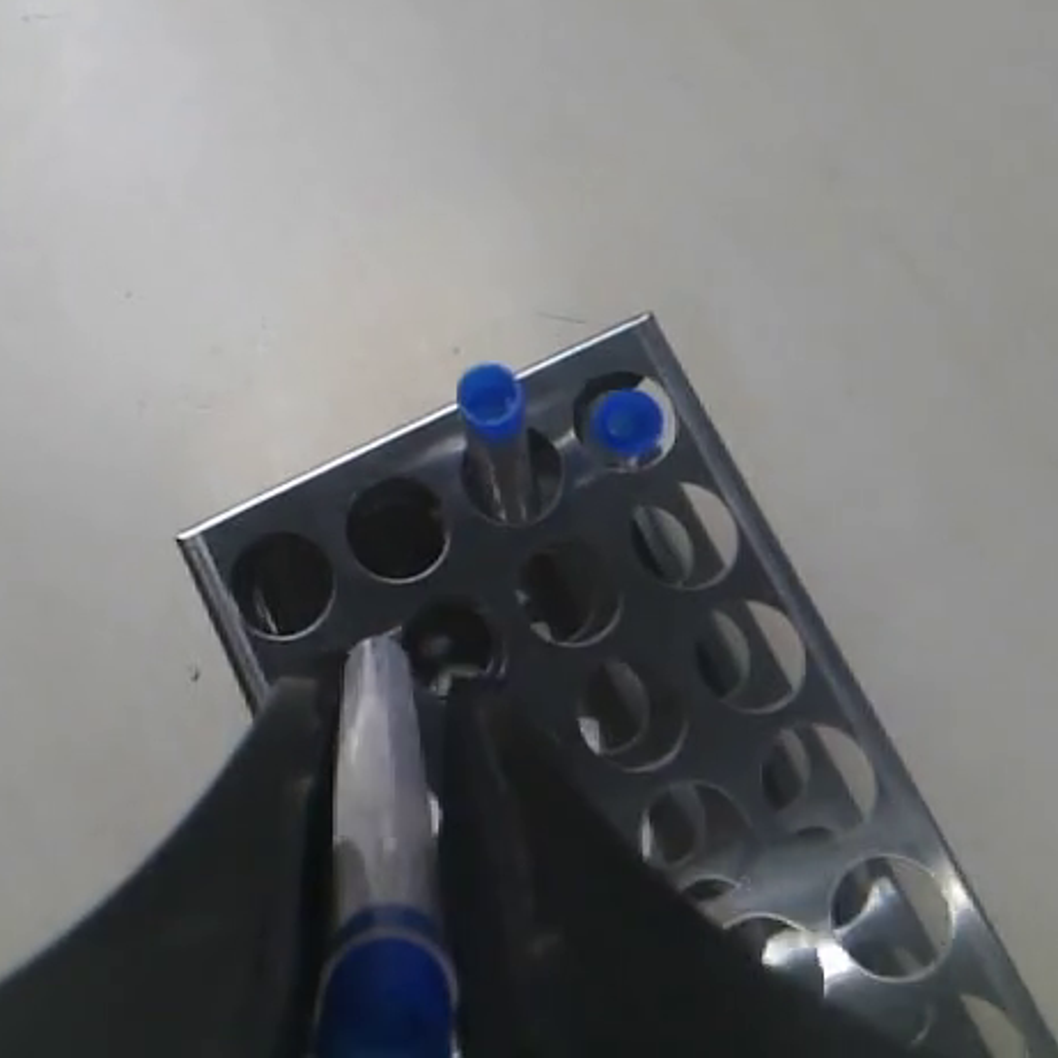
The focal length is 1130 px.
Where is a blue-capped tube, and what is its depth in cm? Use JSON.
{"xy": [489, 393], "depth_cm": 19.4}
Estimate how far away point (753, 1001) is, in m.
0.065
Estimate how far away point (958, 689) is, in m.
0.299
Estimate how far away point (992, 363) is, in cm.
31.7
